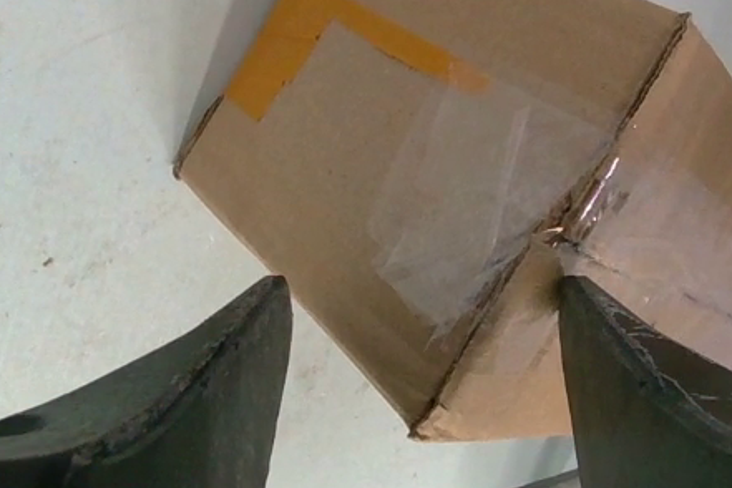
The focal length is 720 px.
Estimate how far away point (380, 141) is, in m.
0.174
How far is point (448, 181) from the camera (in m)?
0.160
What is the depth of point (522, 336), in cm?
15.3
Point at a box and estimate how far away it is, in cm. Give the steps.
Pixel: (480, 130)
Edge pixels: (320, 324), (667, 11)
Size in pixels = √((667 − 320)² + (324 − 11)²) = 467 px
Real size ≈ 10.3 cm
Distance = focal length × real size / size in pixels = 720 × 10.3 / 467 = 15.9 cm
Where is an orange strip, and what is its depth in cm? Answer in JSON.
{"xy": [309, 5], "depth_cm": 20.2}
